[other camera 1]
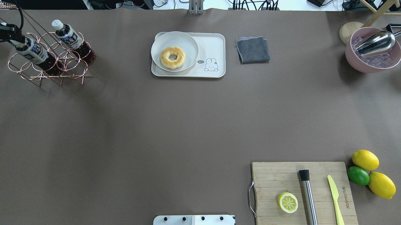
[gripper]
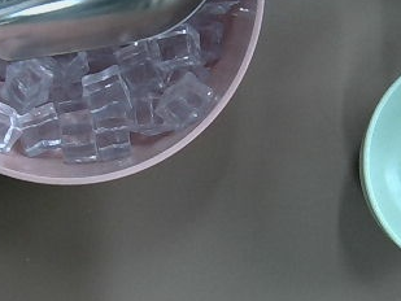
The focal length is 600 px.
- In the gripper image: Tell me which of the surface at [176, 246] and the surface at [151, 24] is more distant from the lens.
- The surface at [176, 246]
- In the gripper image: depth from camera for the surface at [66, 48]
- Roughly 32.6 cm
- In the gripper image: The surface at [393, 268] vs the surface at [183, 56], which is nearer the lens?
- The surface at [183, 56]
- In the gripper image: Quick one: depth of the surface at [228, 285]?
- Roughly 38.9 cm
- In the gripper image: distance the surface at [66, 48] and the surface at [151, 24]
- Roughly 4.8 cm
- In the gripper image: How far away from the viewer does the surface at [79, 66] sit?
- Roughly 33.9 cm
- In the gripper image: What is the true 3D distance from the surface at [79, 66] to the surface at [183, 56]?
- Roughly 5.8 cm
